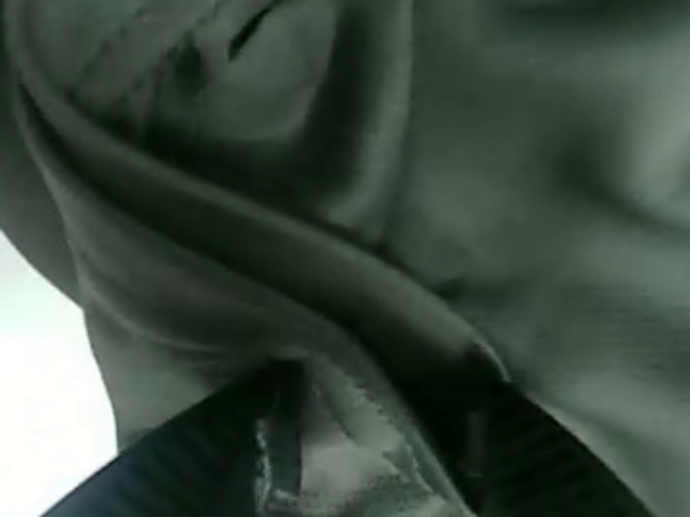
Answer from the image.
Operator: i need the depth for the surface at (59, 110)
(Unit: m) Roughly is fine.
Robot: Somewhere near 0.11 meters.
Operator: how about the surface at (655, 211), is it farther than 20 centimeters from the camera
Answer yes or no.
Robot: no
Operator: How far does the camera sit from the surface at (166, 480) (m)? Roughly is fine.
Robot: Its depth is about 0.10 meters.
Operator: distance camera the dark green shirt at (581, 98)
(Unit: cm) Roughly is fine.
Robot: It's about 11 centimeters away.
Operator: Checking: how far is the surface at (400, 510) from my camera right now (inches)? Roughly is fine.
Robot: Approximately 5 inches.
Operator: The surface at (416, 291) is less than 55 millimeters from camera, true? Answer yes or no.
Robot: no
